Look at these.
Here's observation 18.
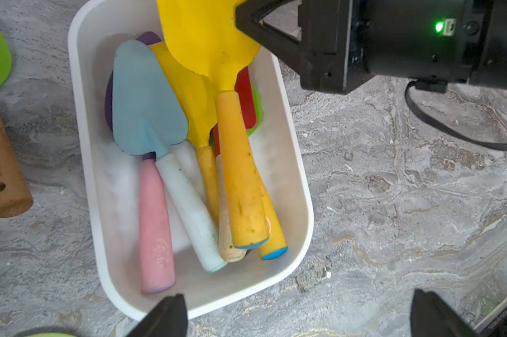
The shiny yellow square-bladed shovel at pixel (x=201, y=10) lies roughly 170 mm from the fingertips.
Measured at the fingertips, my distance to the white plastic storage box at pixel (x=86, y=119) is 201 mm.
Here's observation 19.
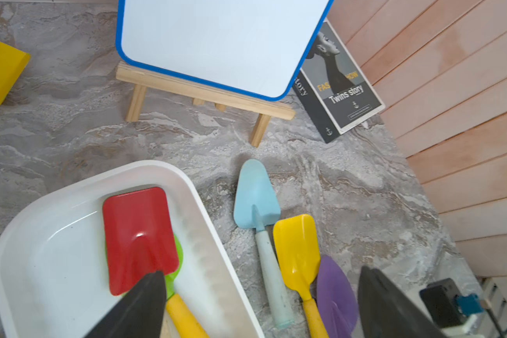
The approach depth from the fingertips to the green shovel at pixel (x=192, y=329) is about 88 mm.
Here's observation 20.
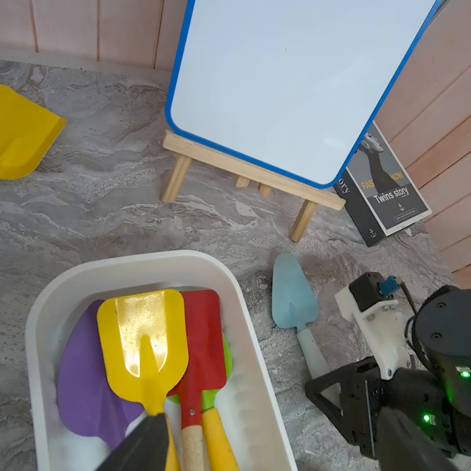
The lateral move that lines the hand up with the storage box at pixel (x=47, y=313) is 164 mm to the left.
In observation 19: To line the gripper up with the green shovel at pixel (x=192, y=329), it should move 69 mm to the left and 197 mm down.
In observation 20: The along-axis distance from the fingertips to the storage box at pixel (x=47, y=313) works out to 114 mm.
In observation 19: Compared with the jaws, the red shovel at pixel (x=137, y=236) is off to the left.
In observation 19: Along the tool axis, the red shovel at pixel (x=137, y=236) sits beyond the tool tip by 140 mm.
